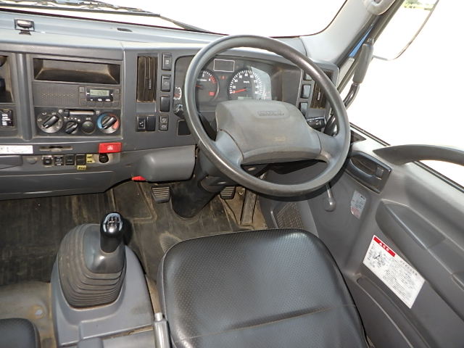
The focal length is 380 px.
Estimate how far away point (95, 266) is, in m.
0.804
